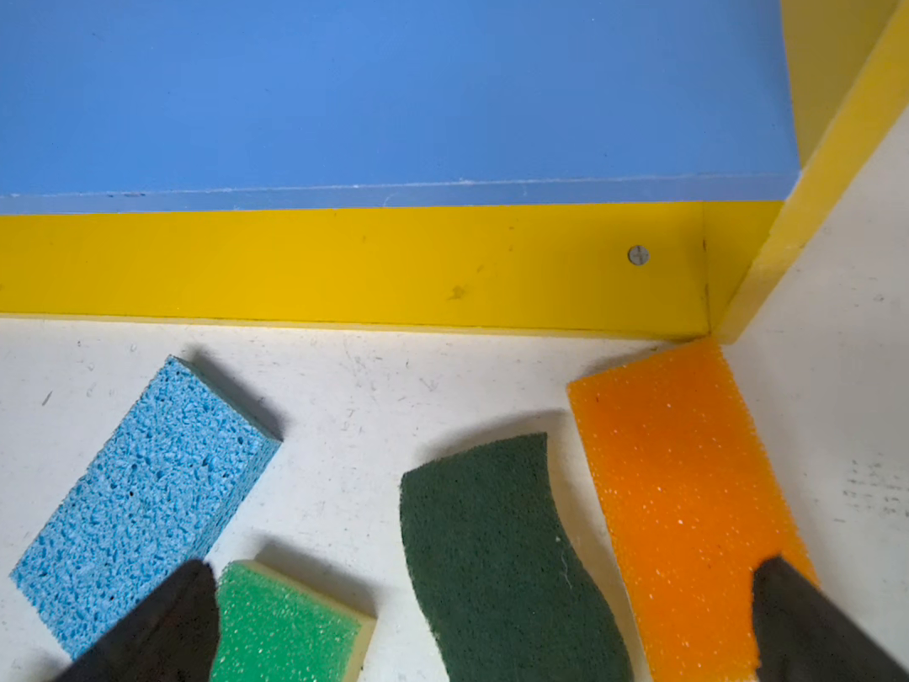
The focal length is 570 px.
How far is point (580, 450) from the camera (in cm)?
25.7
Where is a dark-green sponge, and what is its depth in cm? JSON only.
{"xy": [518, 613], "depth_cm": 21.6}
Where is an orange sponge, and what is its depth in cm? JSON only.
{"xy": [692, 500], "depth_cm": 22.3}
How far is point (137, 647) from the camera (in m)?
0.07
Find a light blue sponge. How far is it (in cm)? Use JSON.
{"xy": [153, 500], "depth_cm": 27.4}
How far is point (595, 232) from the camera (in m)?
0.28
